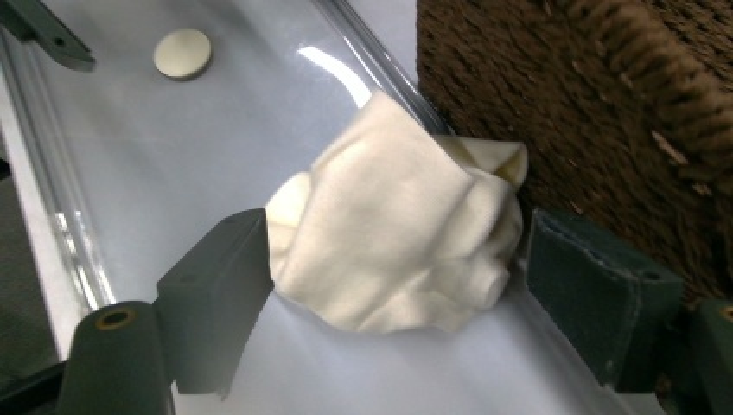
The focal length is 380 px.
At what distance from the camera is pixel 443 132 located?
0.197m

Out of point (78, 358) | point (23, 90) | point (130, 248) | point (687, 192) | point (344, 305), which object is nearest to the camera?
point (78, 358)

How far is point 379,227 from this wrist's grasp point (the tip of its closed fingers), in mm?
22

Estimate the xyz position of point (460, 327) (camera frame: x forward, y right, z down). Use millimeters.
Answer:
(166, 42, 54)

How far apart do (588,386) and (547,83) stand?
12.7cm

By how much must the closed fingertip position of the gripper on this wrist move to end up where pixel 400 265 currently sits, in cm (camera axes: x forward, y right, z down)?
(2.8, 0.4, 1.5)

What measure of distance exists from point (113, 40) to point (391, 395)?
0.883 ft

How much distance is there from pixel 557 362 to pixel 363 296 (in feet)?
0.298

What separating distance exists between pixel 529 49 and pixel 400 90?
102 millimetres

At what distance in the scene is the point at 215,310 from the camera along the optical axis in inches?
2.56

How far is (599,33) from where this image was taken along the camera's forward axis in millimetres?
84

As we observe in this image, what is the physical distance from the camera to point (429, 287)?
0.149 m

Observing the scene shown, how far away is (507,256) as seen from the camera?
0.156m

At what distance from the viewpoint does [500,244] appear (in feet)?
0.494

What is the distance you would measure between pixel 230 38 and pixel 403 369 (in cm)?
21.4

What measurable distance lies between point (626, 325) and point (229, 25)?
0.256 metres

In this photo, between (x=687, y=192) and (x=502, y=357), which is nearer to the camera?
(x=687, y=192)

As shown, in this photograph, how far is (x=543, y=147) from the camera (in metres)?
0.140

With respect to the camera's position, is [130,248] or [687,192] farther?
[130,248]

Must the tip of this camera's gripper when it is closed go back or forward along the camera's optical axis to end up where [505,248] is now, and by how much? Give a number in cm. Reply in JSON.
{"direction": "forward", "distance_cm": 4.0}

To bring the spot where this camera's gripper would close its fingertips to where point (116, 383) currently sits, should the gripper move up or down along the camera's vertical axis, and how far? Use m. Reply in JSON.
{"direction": "down", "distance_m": 0.017}

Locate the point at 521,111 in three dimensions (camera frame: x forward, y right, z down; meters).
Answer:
(0.141, 0.059, -0.036)

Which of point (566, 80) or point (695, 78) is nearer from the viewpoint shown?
point (695, 78)

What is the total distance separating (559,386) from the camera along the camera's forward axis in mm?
158

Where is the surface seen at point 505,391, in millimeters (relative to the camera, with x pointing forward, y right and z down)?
(159, 60, 79)

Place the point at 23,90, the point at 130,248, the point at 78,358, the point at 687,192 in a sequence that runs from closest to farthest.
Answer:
the point at 78,358
the point at 687,192
the point at 130,248
the point at 23,90

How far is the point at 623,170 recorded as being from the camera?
0.344 feet
